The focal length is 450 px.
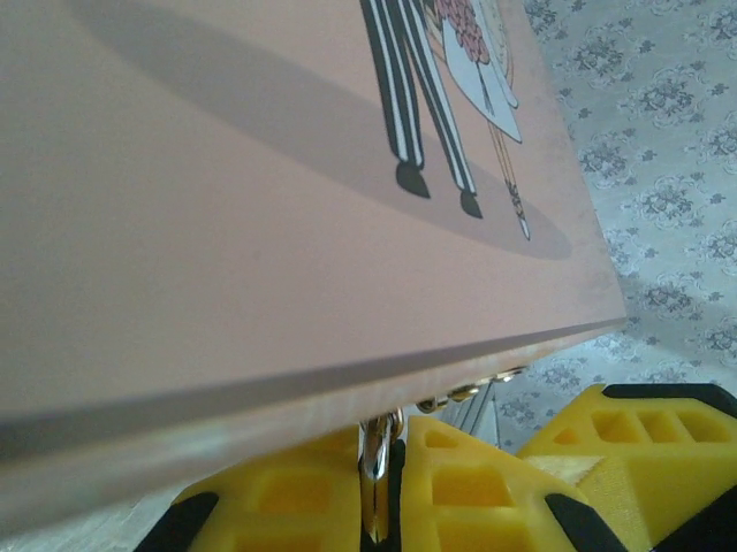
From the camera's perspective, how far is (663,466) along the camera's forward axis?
11.2 cm

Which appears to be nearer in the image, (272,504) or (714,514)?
(272,504)

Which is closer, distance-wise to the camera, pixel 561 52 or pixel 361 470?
pixel 361 470

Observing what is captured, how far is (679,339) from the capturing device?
55.8cm

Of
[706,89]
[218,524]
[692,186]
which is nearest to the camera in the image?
[218,524]

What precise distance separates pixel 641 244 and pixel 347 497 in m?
0.587

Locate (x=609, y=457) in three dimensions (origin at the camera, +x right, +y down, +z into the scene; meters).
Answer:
(0.059, 0.045, 0.111)

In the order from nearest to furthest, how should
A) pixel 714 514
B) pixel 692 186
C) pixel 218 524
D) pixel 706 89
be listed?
1. pixel 218 524
2. pixel 714 514
3. pixel 706 89
4. pixel 692 186

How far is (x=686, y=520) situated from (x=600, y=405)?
0.128ft

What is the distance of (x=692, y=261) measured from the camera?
0.527m

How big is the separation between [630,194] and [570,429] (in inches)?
19.82

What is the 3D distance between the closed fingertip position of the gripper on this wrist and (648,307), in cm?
58.1

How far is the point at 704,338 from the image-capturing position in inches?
21.51

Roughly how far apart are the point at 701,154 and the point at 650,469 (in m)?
0.514

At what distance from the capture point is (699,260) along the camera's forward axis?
1.720ft

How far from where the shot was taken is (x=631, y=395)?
0.426 feet

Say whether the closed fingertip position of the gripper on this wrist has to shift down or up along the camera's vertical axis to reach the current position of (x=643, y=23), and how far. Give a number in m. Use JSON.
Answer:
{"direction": "up", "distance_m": 0.308}

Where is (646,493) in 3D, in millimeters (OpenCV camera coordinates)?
(72, 58, 118)

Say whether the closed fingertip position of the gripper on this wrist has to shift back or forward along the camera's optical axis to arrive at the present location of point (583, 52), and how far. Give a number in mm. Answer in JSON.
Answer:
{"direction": "forward", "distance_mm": 417}

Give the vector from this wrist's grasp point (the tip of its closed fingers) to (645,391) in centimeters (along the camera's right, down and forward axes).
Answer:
(7.8, -0.1, 3.8)

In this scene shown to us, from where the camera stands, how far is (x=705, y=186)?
1.643ft

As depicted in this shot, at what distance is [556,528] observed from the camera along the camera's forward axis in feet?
0.179

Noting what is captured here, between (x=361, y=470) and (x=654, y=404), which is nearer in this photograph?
(x=361, y=470)

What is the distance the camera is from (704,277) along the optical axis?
527 mm

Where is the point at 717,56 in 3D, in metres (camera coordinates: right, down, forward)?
(0.357, -0.228, 0.464)

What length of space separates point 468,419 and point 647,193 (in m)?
0.341

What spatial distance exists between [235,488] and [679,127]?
593 mm
